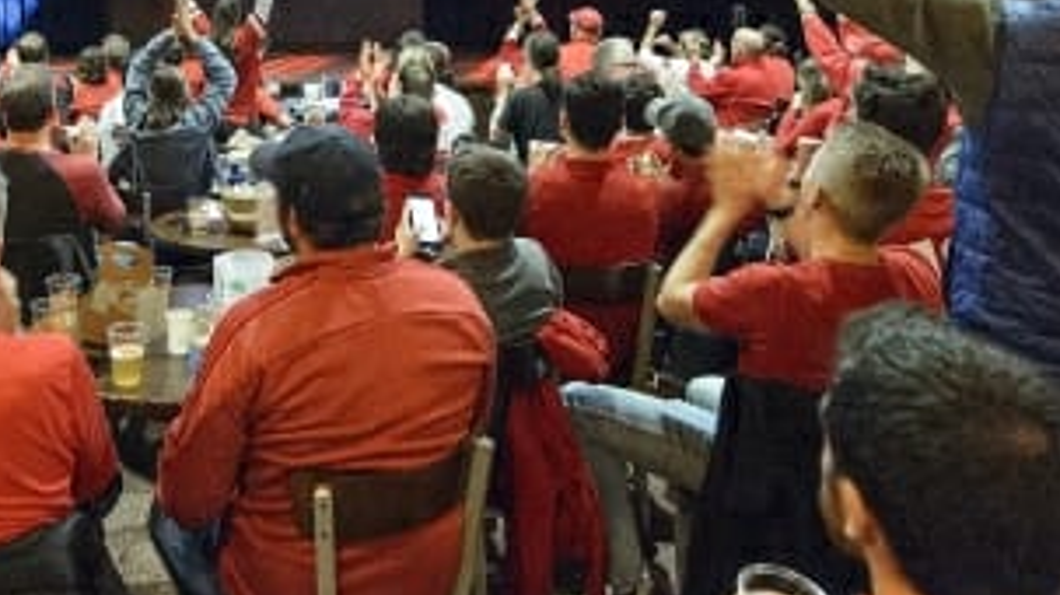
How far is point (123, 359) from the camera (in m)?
2.73
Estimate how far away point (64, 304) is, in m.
3.03
